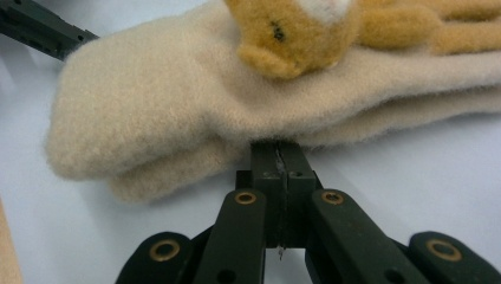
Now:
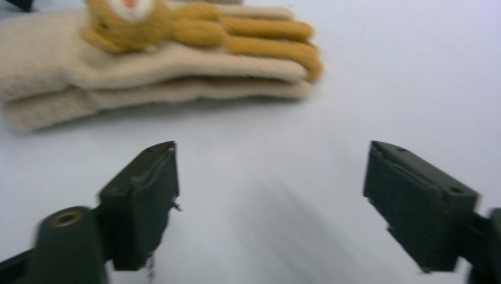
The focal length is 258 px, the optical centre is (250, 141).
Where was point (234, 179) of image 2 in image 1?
[406, 203]
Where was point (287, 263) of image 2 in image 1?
out of view
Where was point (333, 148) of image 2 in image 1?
out of view
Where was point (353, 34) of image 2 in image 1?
out of view
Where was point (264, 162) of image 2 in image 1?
[446, 183]
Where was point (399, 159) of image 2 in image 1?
on the gripper
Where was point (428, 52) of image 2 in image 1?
out of view
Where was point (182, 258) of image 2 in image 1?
out of view
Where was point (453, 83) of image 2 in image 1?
out of view
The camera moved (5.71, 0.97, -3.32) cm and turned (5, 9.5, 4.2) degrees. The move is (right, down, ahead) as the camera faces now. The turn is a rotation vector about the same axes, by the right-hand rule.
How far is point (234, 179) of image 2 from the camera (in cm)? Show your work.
Match in image 1: (406, 203)
Lens distortion: small
Without the rotation = (406, 203) rotated by (-5, -9.5, -4.2) degrees = (360, 212)
Disparity in x = 360 − 234 = 126 px
Pixels from centre = 360 − 250 = 110 px
Depth = (focal length × move right − pixels from centre × move ahead) / disparity = (258 × 5.71 − 110 × (-3.32)) / 126 = (1473.18 − (-365.2)) / 126 = 1838.38 / 126 = 14.6 cm
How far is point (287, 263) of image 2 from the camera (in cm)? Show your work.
Match in image 1: out of view, so can't triangulate
Depth by eye ≈ 12.3 cm
